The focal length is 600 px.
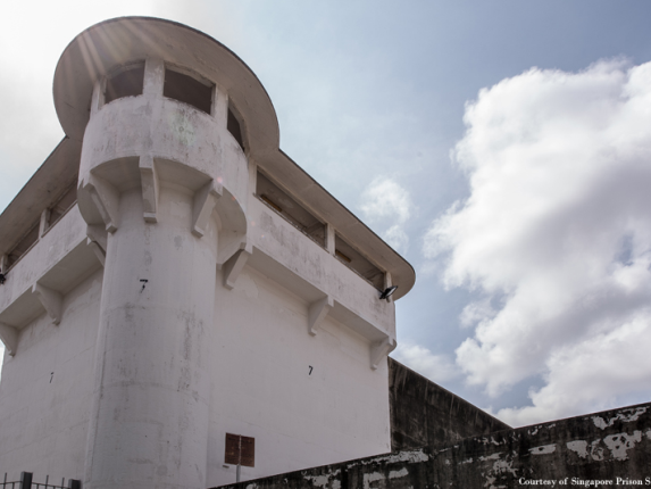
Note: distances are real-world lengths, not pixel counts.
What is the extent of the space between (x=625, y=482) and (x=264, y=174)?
11.8m

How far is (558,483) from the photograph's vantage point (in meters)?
5.39

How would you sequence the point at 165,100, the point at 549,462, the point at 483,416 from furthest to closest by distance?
the point at 483,416, the point at 165,100, the point at 549,462

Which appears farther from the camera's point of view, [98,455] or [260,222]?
[260,222]

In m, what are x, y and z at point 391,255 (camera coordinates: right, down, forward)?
(2.04, 0.33, 18.77)

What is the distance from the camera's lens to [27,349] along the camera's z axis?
51.5ft

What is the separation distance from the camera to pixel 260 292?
14268 mm

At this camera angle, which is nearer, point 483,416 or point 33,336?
point 33,336

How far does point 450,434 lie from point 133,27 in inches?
645

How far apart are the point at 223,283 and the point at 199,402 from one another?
321 centimetres

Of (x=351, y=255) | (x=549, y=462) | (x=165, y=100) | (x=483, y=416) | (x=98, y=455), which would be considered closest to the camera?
(x=549, y=462)

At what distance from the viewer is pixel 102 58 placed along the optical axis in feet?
40.8

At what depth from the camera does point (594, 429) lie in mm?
5300

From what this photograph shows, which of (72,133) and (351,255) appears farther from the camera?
(351,255)

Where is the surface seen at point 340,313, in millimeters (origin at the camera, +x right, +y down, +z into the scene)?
(400, 1871, 16418)

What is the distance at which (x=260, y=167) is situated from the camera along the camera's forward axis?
15.2m

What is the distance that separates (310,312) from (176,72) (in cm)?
679

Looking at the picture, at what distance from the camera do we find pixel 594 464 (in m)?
5.21

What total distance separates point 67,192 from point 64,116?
292 cm

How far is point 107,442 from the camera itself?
965cm

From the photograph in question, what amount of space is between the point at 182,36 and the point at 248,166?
132 inches

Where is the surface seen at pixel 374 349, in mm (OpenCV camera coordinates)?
(1449, 3120, 17925)

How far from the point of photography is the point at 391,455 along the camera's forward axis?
680 cm
